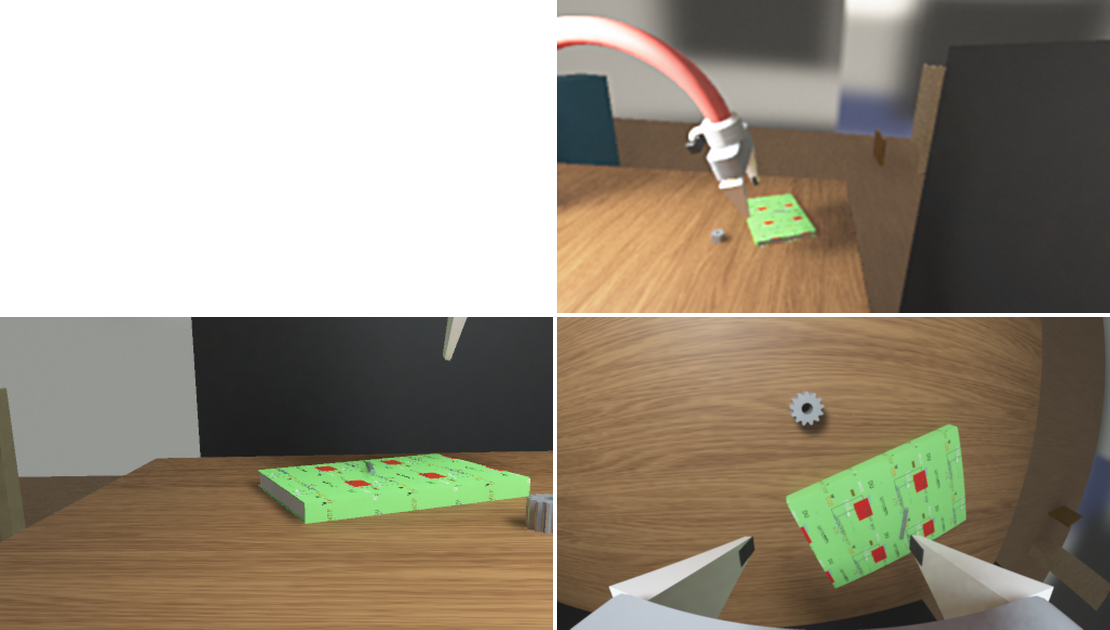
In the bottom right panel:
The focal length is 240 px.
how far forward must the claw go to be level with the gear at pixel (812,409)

Approximately 6.7 cm

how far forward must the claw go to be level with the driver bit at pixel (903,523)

Approximately 12.2 cm

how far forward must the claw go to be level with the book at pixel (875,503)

Approximately 11.1 cm

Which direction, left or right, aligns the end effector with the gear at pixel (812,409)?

Left

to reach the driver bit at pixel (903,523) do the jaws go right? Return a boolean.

True

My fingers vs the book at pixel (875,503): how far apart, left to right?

4.8 cm to the right

